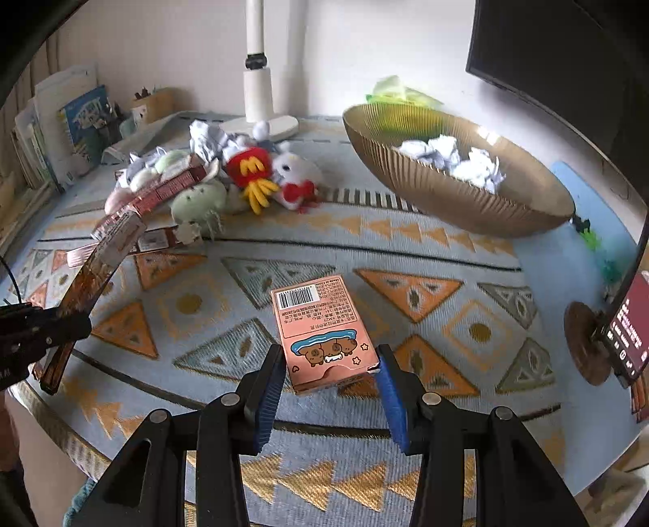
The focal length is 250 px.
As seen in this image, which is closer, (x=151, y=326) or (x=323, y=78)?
(x=151, y=326)

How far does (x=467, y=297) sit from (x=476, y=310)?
1.2cm

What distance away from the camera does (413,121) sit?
28.7 centimetres

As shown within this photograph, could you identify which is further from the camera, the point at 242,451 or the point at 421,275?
the point at 421,275

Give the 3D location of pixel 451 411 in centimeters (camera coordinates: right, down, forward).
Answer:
(4.0, 4.0, 6.6)

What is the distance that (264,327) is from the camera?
0.144 meters

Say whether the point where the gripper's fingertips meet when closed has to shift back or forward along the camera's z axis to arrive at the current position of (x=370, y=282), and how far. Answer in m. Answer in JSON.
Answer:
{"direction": "forward", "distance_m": 0.037}

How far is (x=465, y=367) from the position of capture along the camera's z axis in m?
0.130

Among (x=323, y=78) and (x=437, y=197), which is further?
(x=323, y=78)

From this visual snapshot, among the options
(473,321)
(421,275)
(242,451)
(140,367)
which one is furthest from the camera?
(421,275)

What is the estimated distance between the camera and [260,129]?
193 millimetres

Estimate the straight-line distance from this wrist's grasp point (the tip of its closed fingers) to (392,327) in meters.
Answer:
0.043

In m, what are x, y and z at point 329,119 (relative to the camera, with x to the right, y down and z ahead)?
(0.005, -0.310, 0.392)

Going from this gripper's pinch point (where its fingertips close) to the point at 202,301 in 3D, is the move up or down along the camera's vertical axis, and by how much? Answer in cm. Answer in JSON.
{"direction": "up", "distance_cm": 2.6}

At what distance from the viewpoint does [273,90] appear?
361 millimetres

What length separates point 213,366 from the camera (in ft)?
0.416

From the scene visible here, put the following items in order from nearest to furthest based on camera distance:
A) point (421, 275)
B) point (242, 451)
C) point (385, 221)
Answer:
1. point (242, 451)
2. point (421, 275)
3. point (385, 221)

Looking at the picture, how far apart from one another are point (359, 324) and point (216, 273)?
0.110m

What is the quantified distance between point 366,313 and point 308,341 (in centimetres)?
5.3

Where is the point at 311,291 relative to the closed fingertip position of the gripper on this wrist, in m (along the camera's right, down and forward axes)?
(-0.009, -0.033, 0.000)

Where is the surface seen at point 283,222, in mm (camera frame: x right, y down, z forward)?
(-36, -53, 202)

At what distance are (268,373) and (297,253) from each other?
107 mm

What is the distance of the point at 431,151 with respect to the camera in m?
0.209

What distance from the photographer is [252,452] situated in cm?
6.3

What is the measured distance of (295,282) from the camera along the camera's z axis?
0.164 metres

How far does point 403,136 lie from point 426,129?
4.3cm

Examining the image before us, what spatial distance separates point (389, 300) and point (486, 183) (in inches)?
7.32
